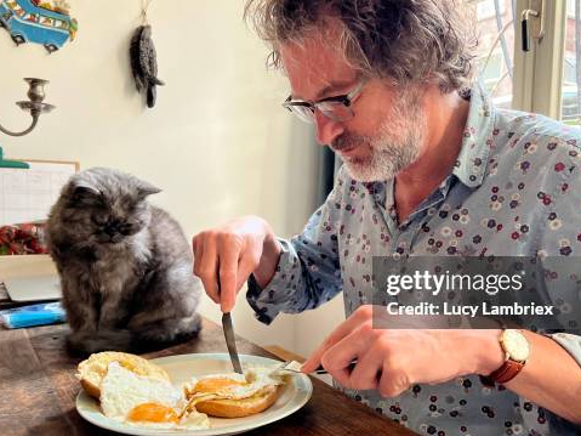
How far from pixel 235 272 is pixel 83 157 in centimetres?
142

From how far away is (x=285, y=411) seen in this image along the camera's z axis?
26.0 inches

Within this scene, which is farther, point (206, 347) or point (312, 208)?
point (312, 208)

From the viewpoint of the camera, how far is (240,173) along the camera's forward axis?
8.15 feet

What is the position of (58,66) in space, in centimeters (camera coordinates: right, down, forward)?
(-87, -57, 204)

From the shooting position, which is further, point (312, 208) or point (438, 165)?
point (312, 208)

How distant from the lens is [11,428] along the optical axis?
2.17ft

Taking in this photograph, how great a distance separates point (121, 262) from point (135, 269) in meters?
0.03

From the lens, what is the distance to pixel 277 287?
112cm

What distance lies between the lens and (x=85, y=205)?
1137 mm

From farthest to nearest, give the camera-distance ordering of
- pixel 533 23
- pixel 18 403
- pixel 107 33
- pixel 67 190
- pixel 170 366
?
pixel 107 33, pixel 533 23, pixel 67 190, pixel 170 366, pixel 18 403

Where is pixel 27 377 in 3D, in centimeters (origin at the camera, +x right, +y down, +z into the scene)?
(-40, 24, 84)

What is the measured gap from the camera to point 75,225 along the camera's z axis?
44.2 inches

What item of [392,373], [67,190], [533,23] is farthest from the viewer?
[533,23]

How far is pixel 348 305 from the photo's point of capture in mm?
1110

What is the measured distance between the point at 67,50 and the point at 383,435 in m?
1.92

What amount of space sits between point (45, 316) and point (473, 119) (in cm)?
96

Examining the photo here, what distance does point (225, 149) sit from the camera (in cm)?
244

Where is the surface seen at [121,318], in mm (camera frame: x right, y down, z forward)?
(-329, 196, 1072)

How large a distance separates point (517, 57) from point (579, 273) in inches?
48.4

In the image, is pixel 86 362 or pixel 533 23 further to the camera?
pixel 533 23

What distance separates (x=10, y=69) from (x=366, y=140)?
5.24 feet

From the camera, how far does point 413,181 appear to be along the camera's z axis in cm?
100
